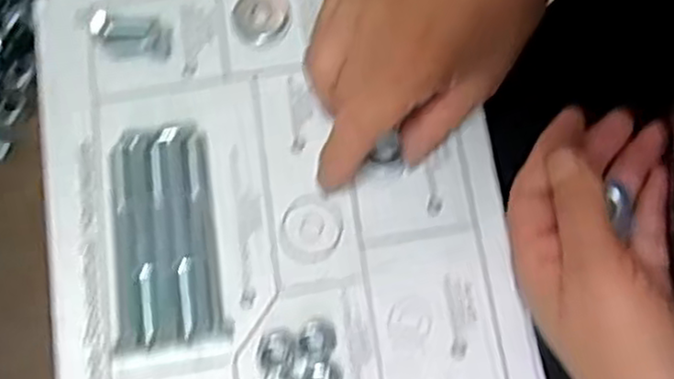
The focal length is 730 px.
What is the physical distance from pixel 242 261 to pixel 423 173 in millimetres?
100

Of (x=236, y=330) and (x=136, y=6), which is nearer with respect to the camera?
(x=236, y=330)

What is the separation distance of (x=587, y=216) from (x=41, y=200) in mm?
283

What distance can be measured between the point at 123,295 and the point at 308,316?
91mm

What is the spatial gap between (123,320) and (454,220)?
0.554ft

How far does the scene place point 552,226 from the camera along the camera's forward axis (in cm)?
30.2

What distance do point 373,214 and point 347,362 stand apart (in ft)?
0.24

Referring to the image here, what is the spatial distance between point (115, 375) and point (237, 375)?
0.06 meters

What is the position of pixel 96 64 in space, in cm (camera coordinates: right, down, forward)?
(-12.9, -6.7, 39.8)

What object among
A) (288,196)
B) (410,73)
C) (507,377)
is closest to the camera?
(410,73)

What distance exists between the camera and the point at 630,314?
25.3cm

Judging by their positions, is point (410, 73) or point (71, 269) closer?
point (410, 73)

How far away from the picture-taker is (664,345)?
0.24 m

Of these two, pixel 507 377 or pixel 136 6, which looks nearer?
pixel 507 377

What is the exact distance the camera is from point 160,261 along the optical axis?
1.177 feet

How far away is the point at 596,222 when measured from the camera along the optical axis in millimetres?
271

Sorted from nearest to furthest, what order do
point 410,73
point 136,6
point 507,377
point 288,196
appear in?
point 410,73
point 507,377
point 288,196
point 136,6

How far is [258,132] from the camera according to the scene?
15.17 inches

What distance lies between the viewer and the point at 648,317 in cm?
25.0

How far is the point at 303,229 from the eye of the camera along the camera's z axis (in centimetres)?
36.8

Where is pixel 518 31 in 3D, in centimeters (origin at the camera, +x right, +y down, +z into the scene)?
(7.9, -6.9, 31.7)

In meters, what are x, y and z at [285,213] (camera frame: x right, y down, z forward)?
(-0.026, 0.012, 0.371)

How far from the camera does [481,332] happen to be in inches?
13.51
